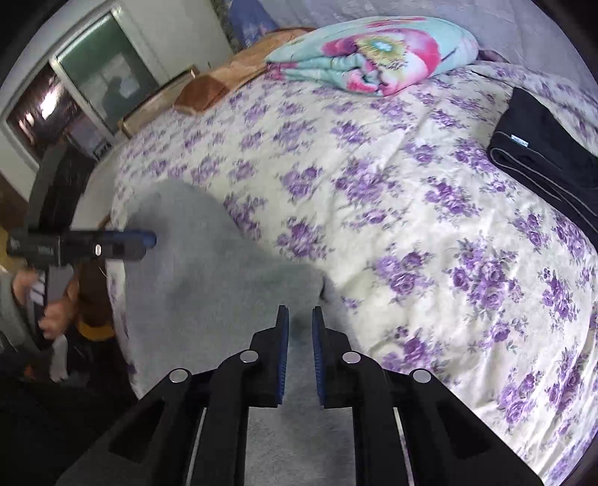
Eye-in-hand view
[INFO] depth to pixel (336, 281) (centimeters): 20
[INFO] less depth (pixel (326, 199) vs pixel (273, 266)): pixel (273, 266)
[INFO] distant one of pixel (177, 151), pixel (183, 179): pixel (177, 151)
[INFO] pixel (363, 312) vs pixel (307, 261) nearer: pixel (363, 312)
